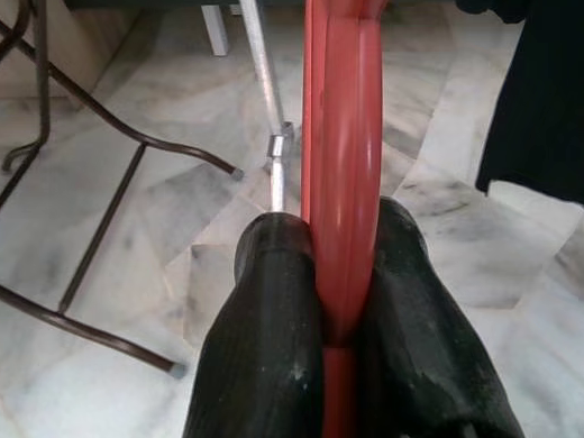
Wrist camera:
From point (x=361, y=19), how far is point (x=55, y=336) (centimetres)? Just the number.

95.2

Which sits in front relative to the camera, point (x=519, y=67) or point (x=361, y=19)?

point (x=361, y=19)

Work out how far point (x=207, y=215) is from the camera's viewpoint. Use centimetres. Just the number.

100.5

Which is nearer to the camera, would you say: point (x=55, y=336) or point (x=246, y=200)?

point (x=55, y=336)

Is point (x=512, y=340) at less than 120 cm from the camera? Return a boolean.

true

